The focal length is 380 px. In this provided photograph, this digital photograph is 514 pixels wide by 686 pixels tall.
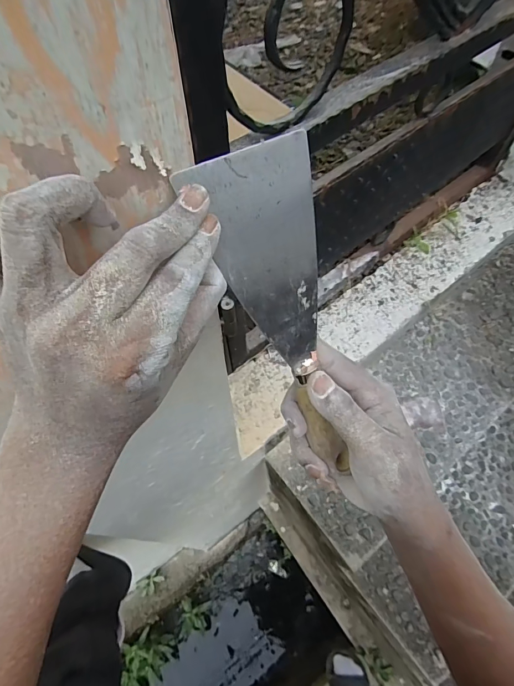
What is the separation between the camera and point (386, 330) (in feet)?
2.530

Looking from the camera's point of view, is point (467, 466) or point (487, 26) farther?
point (467, 466)

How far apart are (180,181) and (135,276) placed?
5.4 centimetres

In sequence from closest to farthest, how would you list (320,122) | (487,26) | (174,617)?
(320,122), (487,26), (174,617)

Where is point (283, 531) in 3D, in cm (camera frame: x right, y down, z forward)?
(8.6, 60.1, 120.7)

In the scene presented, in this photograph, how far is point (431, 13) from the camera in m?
0.430

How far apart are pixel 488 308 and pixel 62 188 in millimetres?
1002

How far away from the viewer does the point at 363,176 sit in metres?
0.561

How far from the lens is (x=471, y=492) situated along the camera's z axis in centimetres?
84.0

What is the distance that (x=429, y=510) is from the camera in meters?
0.223

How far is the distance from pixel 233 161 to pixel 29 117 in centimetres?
8.3

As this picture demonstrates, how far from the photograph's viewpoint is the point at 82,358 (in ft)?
0.429

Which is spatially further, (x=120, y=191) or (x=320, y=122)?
(x=320, y=122)

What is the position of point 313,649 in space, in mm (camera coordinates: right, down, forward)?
(208, 1123, 1387)

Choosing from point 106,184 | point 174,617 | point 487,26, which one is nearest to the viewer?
point 106,184

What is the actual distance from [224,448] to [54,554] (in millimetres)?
383

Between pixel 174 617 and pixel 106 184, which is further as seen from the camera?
pixel 174 617

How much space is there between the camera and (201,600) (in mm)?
1453

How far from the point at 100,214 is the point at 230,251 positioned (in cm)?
6.3

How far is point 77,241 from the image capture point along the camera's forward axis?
15.9cm

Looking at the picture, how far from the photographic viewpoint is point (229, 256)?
0.186m

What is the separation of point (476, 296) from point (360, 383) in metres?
0.852

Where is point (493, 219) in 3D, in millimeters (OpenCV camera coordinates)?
(568, -297, 911)
